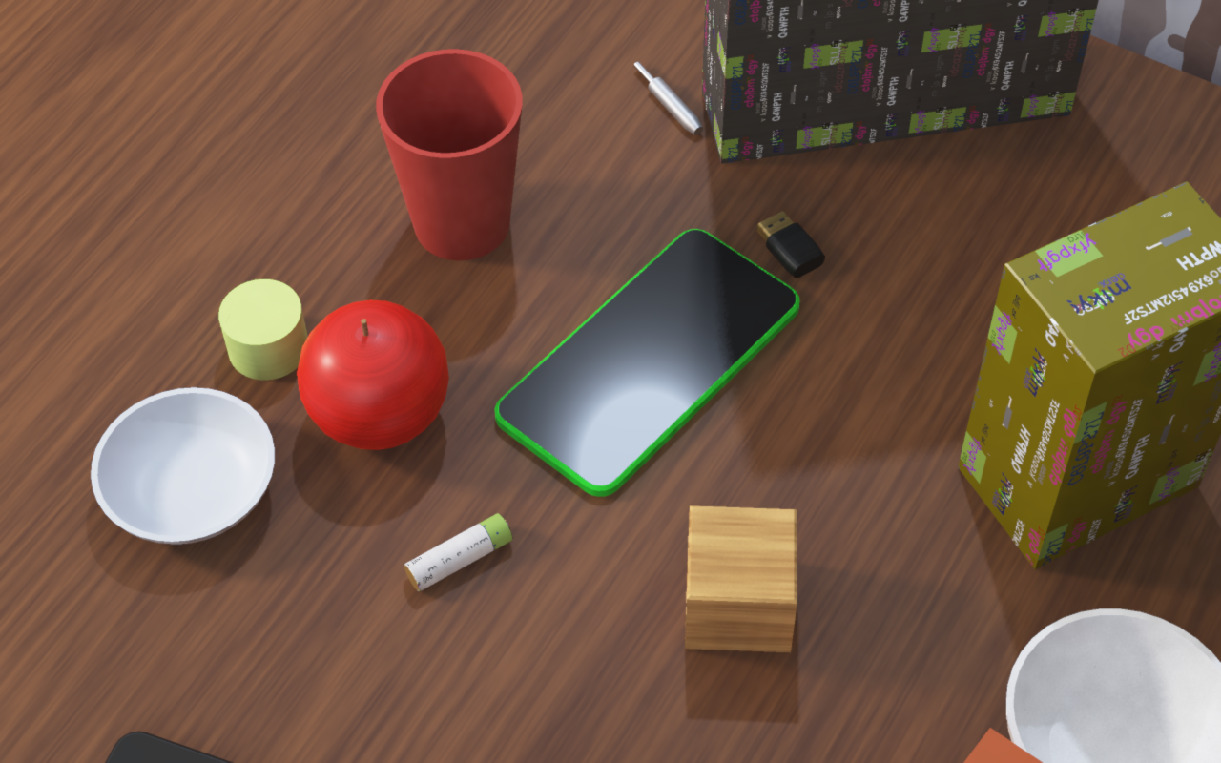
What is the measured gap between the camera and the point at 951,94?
110.3 centimetres

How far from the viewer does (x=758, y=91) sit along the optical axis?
1.075m

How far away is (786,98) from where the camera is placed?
1.083 m

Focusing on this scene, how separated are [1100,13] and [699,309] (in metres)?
0.429

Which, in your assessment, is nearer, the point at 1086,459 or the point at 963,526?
the point at 1086,459

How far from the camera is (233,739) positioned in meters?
0.930

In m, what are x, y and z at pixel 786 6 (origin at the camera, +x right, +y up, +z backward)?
(0.085, 0.182, -1.029)

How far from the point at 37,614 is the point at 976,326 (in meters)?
0.471

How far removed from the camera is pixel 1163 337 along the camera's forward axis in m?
0.855

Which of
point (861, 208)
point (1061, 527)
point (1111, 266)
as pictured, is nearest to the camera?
point (1111, 266)

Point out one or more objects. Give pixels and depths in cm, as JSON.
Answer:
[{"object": "cylinder", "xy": [263, 328], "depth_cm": 102.2}, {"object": "box", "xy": [1101, 376], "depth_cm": 85.1}]

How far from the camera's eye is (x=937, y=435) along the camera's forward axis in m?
1.018

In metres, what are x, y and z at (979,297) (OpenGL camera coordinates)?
(0.185, 0.042, -1.065)

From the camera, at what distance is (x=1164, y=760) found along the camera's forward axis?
915 millimetres

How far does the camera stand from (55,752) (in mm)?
927

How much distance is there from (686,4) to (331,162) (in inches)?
8.74

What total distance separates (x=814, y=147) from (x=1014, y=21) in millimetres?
123

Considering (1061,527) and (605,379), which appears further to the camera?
(605,379)
